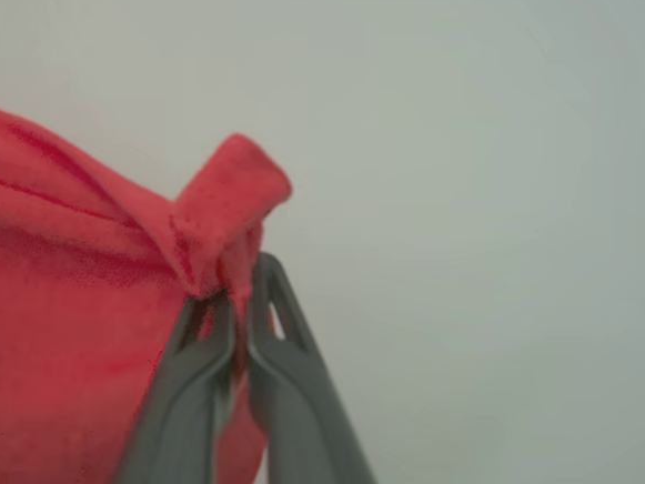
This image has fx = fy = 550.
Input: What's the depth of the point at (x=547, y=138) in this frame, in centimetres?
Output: Approx. 26.9 centimetres
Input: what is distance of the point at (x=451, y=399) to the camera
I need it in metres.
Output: Approx. 0.312 metres
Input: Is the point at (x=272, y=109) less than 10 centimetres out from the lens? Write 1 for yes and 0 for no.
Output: 0
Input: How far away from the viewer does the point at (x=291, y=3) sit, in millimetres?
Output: Approx. 239 millimetres
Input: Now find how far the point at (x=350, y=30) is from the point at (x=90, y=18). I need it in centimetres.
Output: Approx. 11.7 centimetres
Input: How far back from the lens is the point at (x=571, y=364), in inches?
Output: Approx. 12.2 inches
